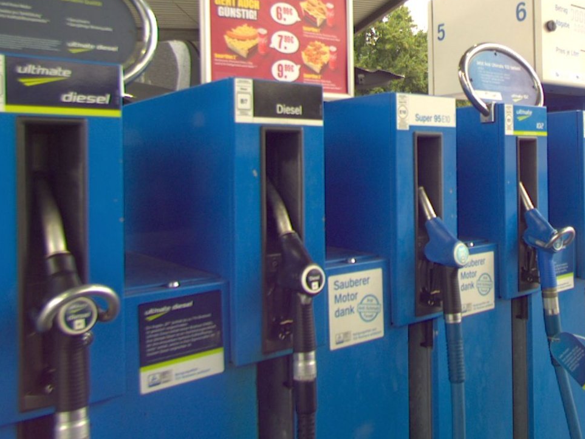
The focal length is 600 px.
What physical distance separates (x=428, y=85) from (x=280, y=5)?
42cm

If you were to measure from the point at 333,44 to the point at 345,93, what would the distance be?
0.49 ft

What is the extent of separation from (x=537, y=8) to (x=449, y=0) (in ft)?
1.26

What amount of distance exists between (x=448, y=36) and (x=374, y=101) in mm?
607

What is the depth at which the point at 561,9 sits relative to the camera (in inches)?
63.2

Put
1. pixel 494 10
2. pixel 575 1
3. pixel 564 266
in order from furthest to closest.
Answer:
pixel 564 266, pixel 494 10, pixel 575 1

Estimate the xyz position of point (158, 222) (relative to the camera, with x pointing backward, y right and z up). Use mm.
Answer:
(-2463, -501, -4)

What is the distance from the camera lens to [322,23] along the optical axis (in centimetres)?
146

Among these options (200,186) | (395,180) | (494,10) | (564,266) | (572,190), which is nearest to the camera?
(494,10)

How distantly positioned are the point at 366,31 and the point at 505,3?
2.03ft

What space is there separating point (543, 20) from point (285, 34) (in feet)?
3.01

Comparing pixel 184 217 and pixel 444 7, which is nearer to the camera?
pixel 444 7

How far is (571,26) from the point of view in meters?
1.91

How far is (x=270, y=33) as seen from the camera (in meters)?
1.50

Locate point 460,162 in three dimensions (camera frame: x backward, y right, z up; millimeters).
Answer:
(-1704, 490, 157)

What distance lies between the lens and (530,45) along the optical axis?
1.74 metres

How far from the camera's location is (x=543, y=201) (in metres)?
24.6

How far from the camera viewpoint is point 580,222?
1489cm

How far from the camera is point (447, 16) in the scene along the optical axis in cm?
209

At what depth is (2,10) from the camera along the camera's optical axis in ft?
48.8

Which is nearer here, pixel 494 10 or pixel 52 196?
pixel 52 196

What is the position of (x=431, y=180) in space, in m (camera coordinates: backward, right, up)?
(-1.99, 0.47, 0.12)

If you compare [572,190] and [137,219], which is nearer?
[137,219]
